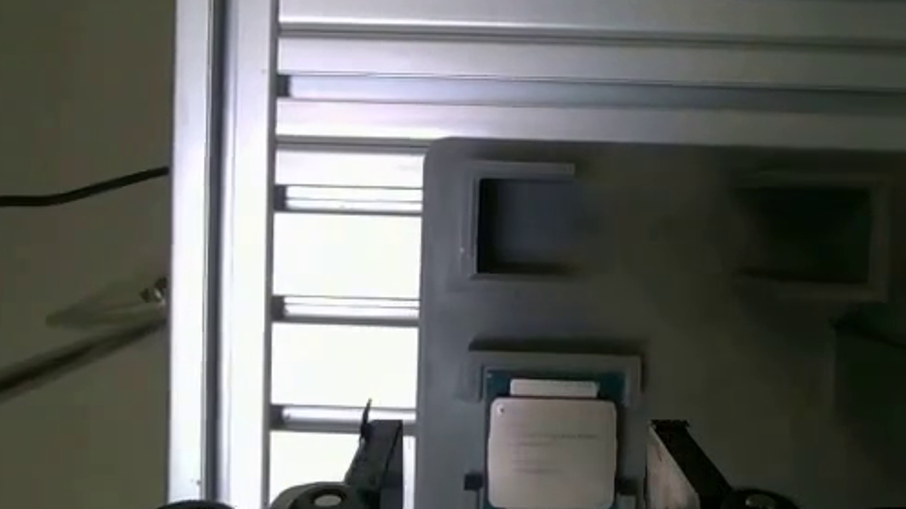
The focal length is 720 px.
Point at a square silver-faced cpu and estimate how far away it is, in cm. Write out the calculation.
Position in the image: (551, 447)
Edge pixels: (487, 460), (617, 460)
Span in pixels = 617 - 487 = 130 px
Physical span: about 4.3 cm
Distance = focal length * physical span / span in pixels = 720 * 4.3 / 130 = 23.8 cm
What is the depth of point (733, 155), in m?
0.25
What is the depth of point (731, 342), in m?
0.25
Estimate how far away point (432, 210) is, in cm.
25.1
